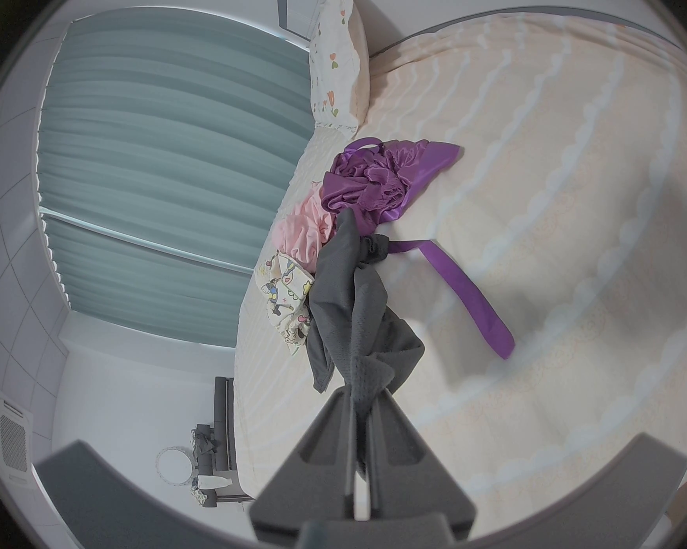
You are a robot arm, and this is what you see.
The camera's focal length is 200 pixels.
the camera and the surface at column 279, row 285 more than 50cm apart?
=> No.
need distance the surface at column 279, row 285 to the surface at column 215, row 168
Give it in cm.
=> The distance of the surface at column 279, row 285 from the surface at column 215, row 168 is about 142.6cm.
From this vantage point, how far off is the surface at column 187, row 201? Give it in cm.
=> The surface at column 187, row 201 appears at a camera distance of 131.1cm.
